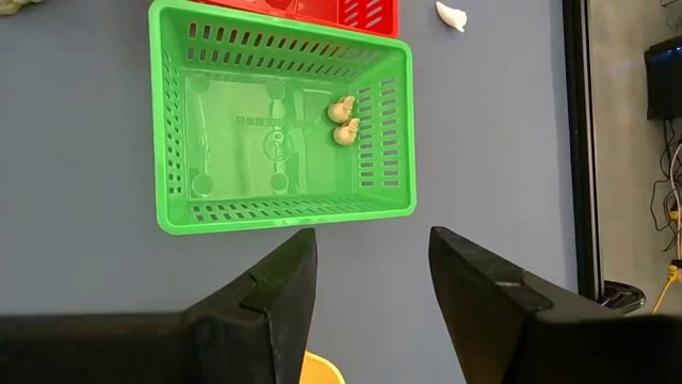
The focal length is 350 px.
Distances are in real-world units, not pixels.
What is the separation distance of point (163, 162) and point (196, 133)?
6.2cm

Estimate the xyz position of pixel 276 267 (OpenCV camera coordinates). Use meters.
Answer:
(-0.014, 0.017, 0.077)

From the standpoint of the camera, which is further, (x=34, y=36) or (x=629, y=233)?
(x=629, y=233)

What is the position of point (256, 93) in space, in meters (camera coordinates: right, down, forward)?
(-0.056, -0.067, 0.237)

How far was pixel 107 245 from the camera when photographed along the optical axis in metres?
0.198

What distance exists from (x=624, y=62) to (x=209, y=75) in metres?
2.778

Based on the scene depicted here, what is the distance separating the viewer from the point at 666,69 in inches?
85.50

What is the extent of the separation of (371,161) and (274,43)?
104 millimetres

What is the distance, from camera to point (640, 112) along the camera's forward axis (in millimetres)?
2207

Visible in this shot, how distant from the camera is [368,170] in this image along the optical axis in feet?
0.844

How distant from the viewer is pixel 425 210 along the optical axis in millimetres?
304

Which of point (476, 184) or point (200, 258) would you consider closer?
point (200, 258)

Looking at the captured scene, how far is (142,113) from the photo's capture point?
0.682ft

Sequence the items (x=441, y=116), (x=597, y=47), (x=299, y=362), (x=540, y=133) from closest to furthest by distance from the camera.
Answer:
(x=299, y=362) < (x=441, y=116) < (x=540, y=133) < (x=597, y=47)

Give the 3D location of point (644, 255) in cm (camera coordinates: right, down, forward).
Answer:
(194.1, 40.7, 217.3)

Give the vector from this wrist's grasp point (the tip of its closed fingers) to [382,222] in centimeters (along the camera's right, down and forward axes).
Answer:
(2.5, 0.7, 17.4)

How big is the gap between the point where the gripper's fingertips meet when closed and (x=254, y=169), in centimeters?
14.7

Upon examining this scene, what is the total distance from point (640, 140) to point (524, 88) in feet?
8.325

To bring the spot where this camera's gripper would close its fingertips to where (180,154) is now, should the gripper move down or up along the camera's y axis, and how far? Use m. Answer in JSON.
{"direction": "up", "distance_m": 0.040}

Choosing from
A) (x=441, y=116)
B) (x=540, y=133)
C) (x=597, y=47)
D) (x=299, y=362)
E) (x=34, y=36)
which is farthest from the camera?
(x=597, y=47)

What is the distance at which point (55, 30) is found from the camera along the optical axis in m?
0.190

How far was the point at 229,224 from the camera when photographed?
174 mm

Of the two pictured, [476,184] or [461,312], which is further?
[476,184]

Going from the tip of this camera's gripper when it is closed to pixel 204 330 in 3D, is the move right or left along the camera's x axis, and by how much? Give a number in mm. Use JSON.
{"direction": "left", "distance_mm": 25}

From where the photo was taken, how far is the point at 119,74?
0.203m

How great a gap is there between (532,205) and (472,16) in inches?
7.98

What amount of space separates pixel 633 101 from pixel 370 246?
8.906 feet
